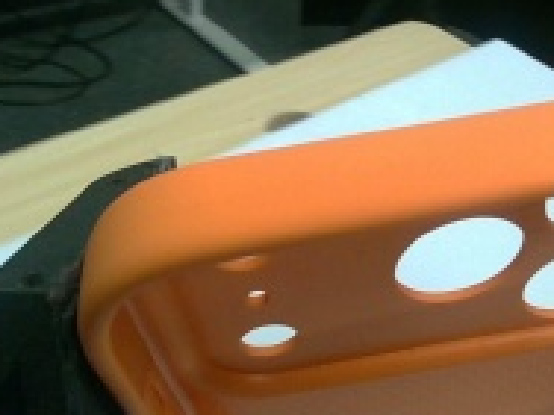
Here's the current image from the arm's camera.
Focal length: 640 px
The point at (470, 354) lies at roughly 85 millimetres from the camera.
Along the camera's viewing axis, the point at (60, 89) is 1605 millimetres out.
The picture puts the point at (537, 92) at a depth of 531 millimetres.
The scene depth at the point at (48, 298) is 67 millimetres.
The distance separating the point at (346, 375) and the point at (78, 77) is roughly 1678 millimetres.
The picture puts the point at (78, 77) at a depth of 1651 millimetres.
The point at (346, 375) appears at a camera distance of 87 millimetres.
